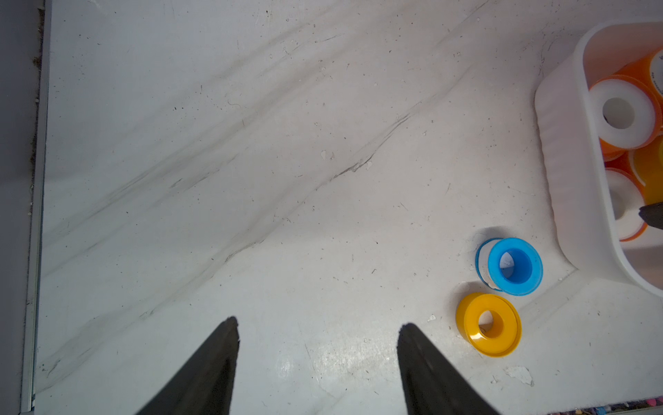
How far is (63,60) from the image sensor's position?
1.015ft

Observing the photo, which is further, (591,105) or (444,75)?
(444,75)

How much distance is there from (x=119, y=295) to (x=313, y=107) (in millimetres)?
304

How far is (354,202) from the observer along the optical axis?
0.893 ft

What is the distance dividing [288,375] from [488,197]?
289 mm

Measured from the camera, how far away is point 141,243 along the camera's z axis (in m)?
0.272

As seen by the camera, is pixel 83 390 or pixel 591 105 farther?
pixel 83 390

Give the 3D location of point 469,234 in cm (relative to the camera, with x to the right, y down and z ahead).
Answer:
(16.2, 3.2, 26.2)

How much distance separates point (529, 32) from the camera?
11.70 inches

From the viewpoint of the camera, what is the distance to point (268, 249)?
26.7cm

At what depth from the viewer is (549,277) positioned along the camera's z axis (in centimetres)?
25.4

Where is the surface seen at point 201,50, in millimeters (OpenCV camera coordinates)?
(-165, -190, 306)

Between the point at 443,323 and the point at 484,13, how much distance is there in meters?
0.365

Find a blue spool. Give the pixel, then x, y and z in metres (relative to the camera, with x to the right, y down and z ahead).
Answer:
[515, 266], at (0.207, 0.064, 0.255)

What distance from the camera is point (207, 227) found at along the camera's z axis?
0.273 metres

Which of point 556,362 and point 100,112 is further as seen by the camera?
point 100,112

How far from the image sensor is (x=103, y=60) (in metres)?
0.308

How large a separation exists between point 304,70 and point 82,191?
1.008 feet

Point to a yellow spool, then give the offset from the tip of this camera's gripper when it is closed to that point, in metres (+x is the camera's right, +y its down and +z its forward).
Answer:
(490, 325), offset (0.174, 0.070, 0.152)
